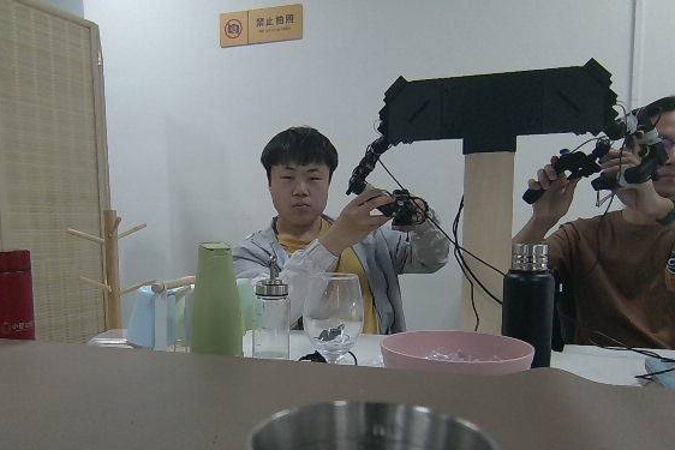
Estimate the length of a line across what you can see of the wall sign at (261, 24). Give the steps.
Actual size ≈ 38.4 cm
Endpoints: (221, 29), (302, 21)
Apparent size = √((302 - 221)² + (29 - 21)²) = 81 px
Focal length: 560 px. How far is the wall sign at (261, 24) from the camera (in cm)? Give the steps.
Distance from the camera = focal length × actual size / apparent size = 560 × 38.4 / 81 = 265.5 cm
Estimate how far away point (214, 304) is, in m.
0.721
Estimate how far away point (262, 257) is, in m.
1.506
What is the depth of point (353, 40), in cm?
241.5
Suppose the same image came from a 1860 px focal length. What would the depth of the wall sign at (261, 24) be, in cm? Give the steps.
Distance from the camera = focal length × actual size / apparent size = 1860 × 38.4 / 81 = 881.8 cm
